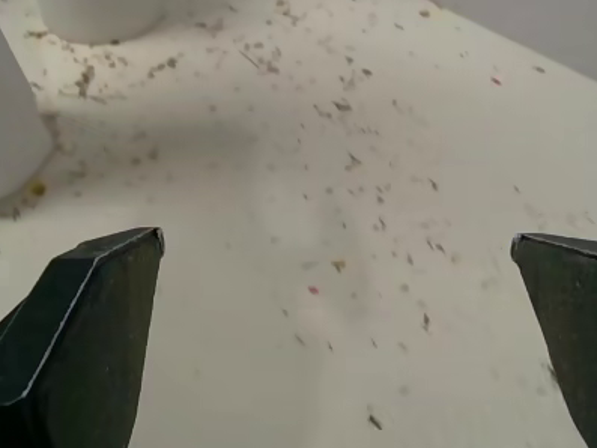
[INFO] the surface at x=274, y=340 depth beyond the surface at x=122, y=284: 156 mm
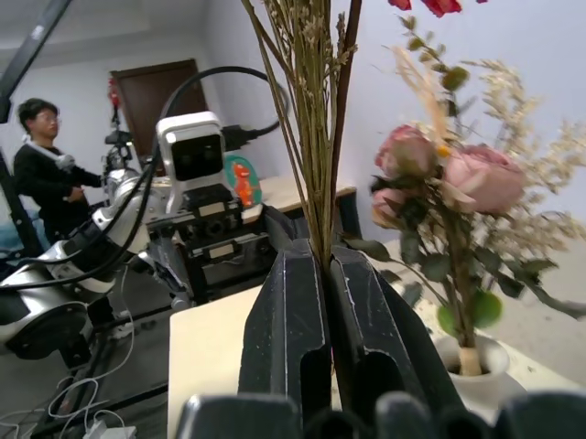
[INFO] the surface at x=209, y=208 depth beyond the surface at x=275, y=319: 212 mm
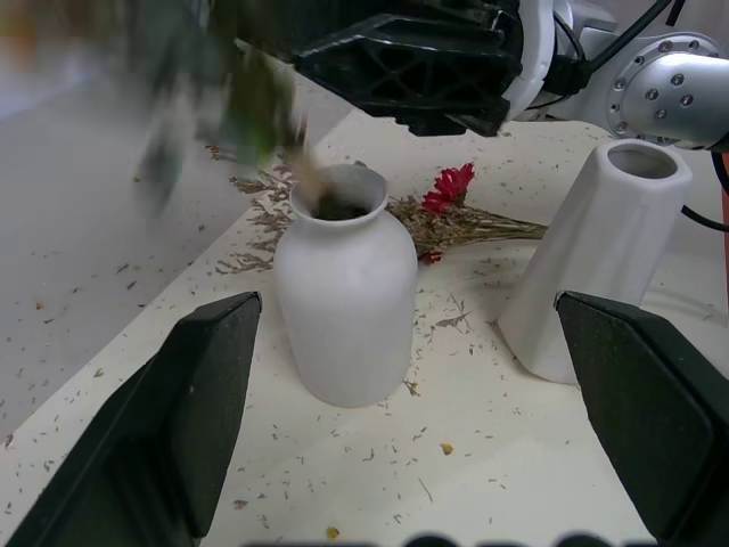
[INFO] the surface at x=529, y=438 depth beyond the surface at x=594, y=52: 47 mm
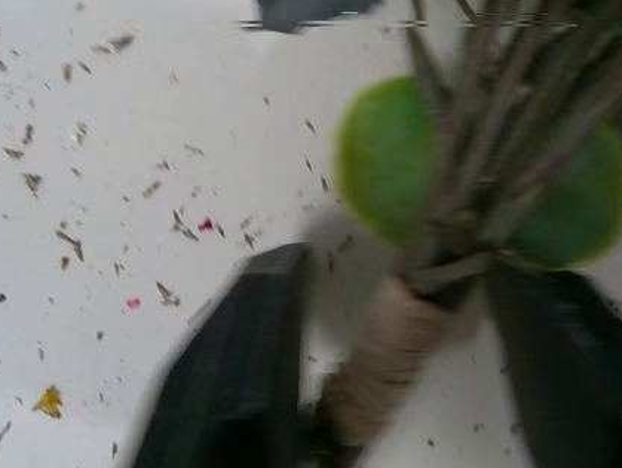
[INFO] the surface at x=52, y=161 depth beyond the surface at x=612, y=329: 57 mm
